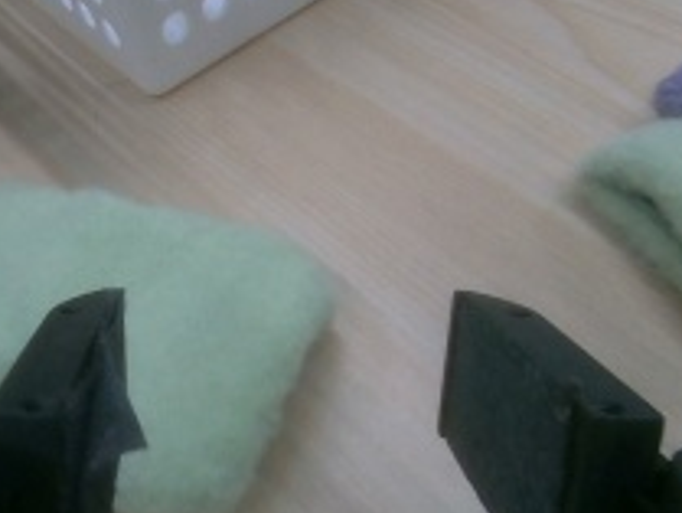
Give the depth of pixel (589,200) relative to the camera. 193 mm
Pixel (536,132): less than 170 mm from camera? Nope
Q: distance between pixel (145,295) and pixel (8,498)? 94 mm
